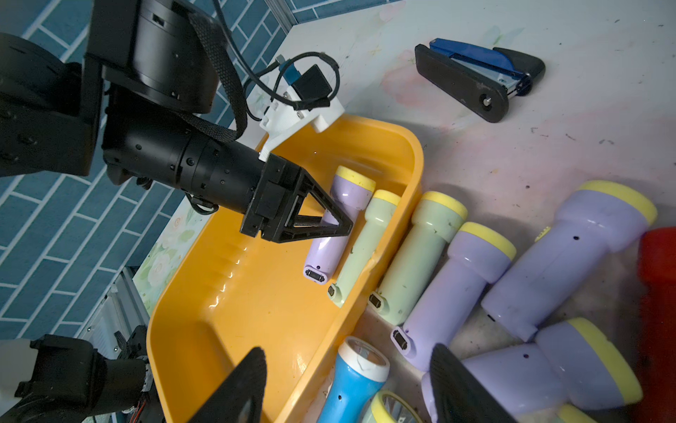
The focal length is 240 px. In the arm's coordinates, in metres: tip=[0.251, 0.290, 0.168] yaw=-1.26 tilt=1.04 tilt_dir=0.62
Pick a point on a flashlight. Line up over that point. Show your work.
Flashlight: pixel (606, 215)
Spot straight below the gripper: (412, 358)
Error right in the picture: about 0.145 m
Error up in the picture: about 0.081 m
Picture right, in the arm's axes = (cos(yaw), sin(yaw)) = (cos(-1.26), sin(-1.26)) = (0.306, -0.952)
Picture up, in the arm's axes = (-sin(yaw), cos(yaw)) = (0.952, 0.306)
Move = error right * picture right + error up * picture up = 0.145 * (0.306, -0.952) + 0.081 * (0.952, 0.306) = (0.121, -0.113) m
Target = tip + move = (0.251, 0.290) + (0.121, -0.113) = (0.372, 0.177) m
Distance to move = sqrt(0.121^2 + (-0.113)^2) = 0.166 m
Lined up before moving (within 0.02 m)? 0.166 >= 0.02, so no
